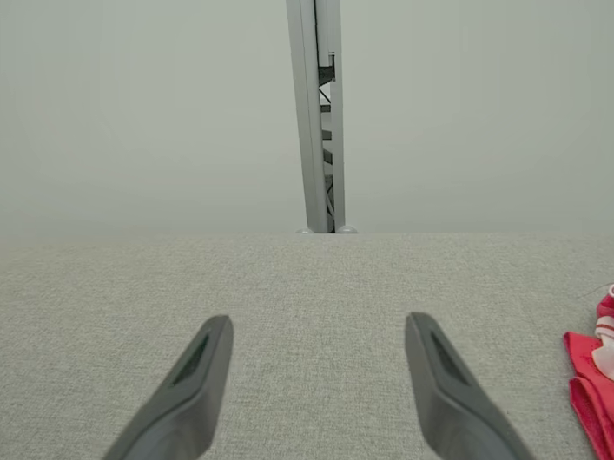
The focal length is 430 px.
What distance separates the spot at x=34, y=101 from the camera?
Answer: 70.0 centimetres
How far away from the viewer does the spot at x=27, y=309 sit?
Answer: 32.6 centimetres
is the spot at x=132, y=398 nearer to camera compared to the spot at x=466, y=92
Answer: Yes
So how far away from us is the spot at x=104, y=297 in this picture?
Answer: 33.2 centimetres
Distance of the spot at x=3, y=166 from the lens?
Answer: 75.0 centimetres
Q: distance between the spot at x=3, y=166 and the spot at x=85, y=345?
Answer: 62.8 centimetres
